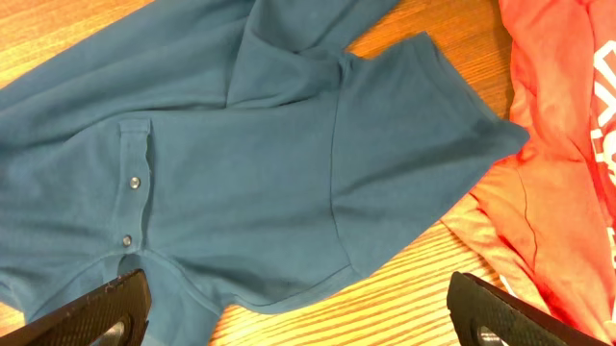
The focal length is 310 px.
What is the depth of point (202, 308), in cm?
29.6
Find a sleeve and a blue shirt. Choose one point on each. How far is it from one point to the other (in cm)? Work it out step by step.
Sleeve: pixel (422, 137), depth ~ 31.1 cm
Blue shirt: pixel (234, 159), depth ~ 32.2 cm
Offset in the image plane ~ 19.1 cm
Depth offset = 32.2 - 31.1 = 1.1 cm
Straight-line distance = sqrt(offset in the image plane**2 + depth offset**2) = sqrt(19.1**2 + 1.1**2) = 19.1 cm
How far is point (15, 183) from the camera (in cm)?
32.5
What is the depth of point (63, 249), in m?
0.32
